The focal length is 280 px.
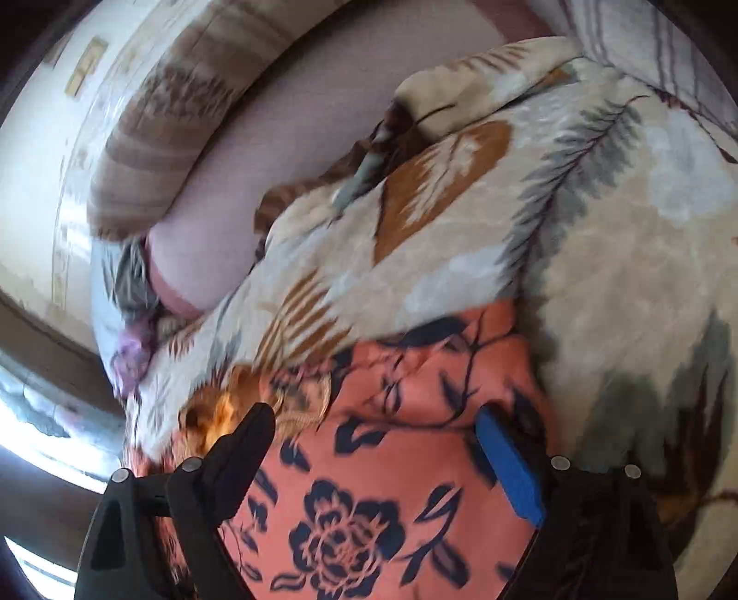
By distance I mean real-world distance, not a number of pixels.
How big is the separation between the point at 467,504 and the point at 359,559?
0.057m

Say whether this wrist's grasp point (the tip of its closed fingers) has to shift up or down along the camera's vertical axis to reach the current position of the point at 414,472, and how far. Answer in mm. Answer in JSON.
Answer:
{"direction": "down", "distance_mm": 21}

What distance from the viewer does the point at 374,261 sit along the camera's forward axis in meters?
0.201

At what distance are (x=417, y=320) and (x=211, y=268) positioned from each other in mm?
362

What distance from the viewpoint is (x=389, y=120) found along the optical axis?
7.93 inches

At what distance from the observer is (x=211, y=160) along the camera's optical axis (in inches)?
11.00

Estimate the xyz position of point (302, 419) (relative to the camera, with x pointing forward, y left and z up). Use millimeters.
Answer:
(159, 43, -56)

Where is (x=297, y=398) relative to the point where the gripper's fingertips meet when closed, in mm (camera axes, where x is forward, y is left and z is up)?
(39, 49, -9)

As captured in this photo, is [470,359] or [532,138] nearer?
[470,359]

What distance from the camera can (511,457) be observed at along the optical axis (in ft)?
0.236

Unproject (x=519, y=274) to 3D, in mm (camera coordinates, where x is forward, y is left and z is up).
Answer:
(126, -72, 25)

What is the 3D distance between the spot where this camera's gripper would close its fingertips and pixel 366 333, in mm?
55

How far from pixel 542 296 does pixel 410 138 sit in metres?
0.188

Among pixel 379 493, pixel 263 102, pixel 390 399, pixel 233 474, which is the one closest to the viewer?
pixel 233 474

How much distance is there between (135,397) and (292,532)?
0.694 metres

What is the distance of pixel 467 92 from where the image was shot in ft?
0.595

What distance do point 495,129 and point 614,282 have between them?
0.176m

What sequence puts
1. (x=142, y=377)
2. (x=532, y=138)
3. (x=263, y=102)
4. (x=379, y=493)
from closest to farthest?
(x=379, y=493) → (x=532, y=138) → (x=263, y=102) → (x=142, y=377)

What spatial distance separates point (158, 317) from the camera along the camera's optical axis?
48.4 centimetres

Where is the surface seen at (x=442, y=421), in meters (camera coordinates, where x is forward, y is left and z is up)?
(0.104, -0.027, -0.037)

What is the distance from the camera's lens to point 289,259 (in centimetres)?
28.0

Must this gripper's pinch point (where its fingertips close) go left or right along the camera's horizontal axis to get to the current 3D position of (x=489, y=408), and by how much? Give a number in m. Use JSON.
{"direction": "right", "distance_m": 0.040}

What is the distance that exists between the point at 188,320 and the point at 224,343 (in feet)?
0.754

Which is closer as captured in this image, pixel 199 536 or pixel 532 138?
pixel 199 536

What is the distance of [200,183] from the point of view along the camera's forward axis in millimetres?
299

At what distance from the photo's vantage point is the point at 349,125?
25.2 cm

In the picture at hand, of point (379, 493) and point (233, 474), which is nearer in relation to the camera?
point (233, 474)
